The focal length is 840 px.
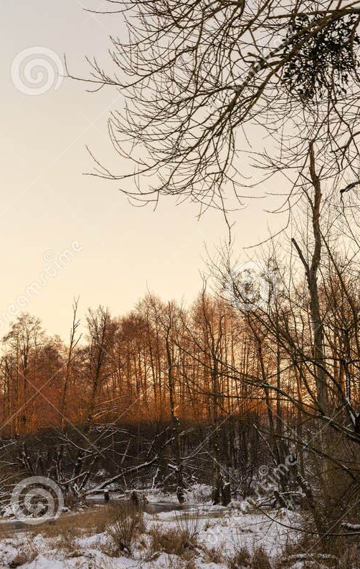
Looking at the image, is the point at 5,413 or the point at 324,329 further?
the point at 5,413

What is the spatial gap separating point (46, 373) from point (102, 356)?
19080 mm

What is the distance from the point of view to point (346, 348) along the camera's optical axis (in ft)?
21.0

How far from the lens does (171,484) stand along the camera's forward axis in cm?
4044

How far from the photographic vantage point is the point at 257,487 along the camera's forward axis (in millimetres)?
29256

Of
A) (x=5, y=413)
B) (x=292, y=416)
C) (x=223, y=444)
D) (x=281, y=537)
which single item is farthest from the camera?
(x=5, y=413)

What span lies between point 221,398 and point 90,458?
109 feet

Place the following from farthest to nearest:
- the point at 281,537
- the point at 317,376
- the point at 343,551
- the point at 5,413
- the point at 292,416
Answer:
the point at 5,413, the point at 292,416, the point at 281,537, the point at 343,551, the point at 317,376

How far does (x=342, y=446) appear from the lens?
13.3 m

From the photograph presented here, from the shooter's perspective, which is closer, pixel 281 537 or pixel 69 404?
pixel 281 537

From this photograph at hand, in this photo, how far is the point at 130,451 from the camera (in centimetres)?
4409

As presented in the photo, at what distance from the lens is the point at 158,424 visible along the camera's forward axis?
43754mm

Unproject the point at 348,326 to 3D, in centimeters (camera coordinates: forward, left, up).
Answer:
(626, -124, -32)

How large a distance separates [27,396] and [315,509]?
41.7 meters

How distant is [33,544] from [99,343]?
19.2 meters

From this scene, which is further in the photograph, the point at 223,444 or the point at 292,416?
the point at 223,444

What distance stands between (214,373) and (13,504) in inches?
945

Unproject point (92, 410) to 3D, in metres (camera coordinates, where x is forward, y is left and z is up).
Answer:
(31.28, 3.28, -4.74)

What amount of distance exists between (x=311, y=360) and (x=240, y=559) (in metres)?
10.8

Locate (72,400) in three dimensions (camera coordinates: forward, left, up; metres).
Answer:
(39.81, 5.18, -5.55)

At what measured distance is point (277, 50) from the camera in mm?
4902

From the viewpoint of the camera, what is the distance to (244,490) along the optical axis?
2390 cm

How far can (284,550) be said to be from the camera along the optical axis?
50.3 feet
